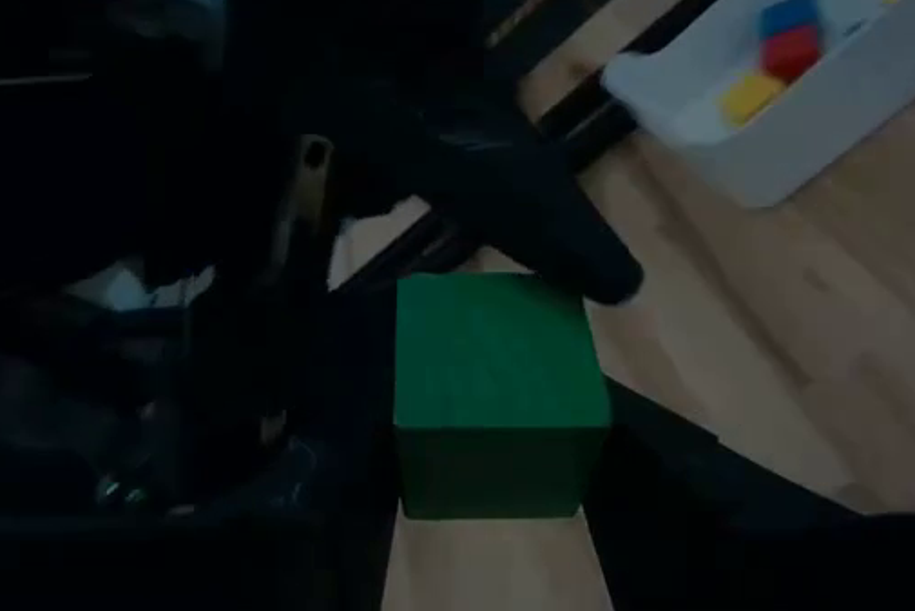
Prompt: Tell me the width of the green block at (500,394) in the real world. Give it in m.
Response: Approximately 0.030 metres.

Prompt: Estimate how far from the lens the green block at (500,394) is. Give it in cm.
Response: I'd say 8.3 centimetres.

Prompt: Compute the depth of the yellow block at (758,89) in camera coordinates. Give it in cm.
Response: 38.8 centimetres, roughly.

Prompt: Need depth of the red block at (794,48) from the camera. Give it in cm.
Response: The camera is 38.9 centimetres from the red block at (794,48).

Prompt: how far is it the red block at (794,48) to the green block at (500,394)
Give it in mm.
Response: Best guess: 423 millimetres.

